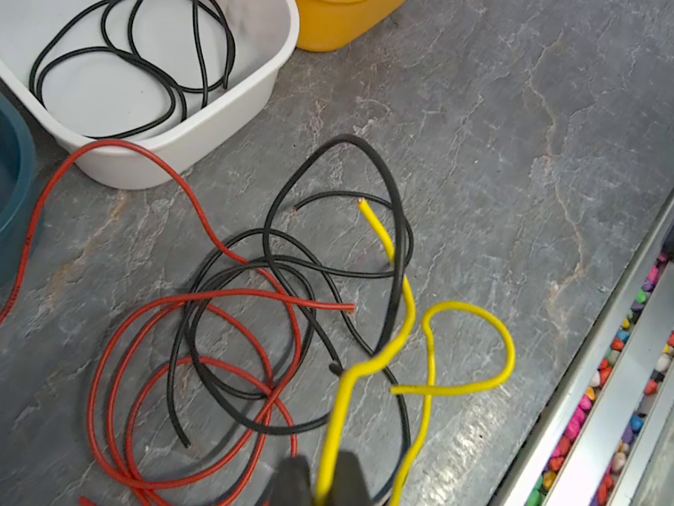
How far does the grey marbled table at (x=550, y=71) sit from the surface at (x=91, y=161)? Tell me briefly.
Answer: About 36.5 centimeters.
Who is nearer to the camera, the grey marbled table at (x=550, y=71) or the surface at (x=378, y=235)? Answer in a sentence.
Answer: I'd say the surface at (x=378, y=235).
If I drew a straight line from the surface at (x=378, y=235) to the surface at (x=332, y=270), how long would it be? Tell me briefly.
Answer: Around 4.1 centimeters, point to point.
distance camera the surface at (x=332, y=270)
Tell me briefly.
Answer: Approximately 31.1 centimeters.
Looking at this photo, is the surface at (x=139, y=341) farther from the camera than the surface at (x=498, y=180)?
Answer: No
Does the camera see the surface at (x=47, y=62) from a shorter distance than the surface at (x=91, y=161)?
Answer: No
